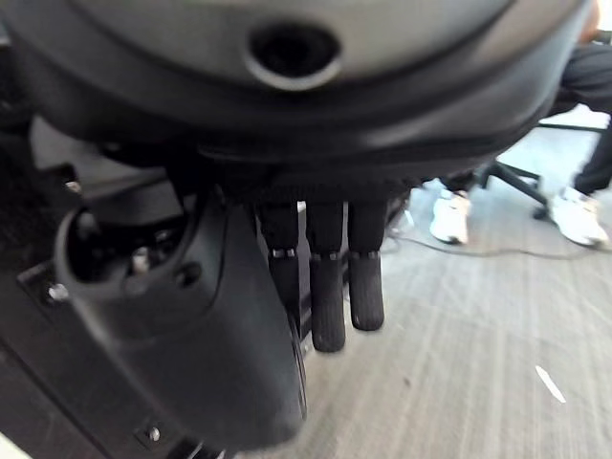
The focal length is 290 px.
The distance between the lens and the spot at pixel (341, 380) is 636 mm.
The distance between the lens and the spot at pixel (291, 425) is 94 mm.
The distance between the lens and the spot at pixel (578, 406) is 555 mm.
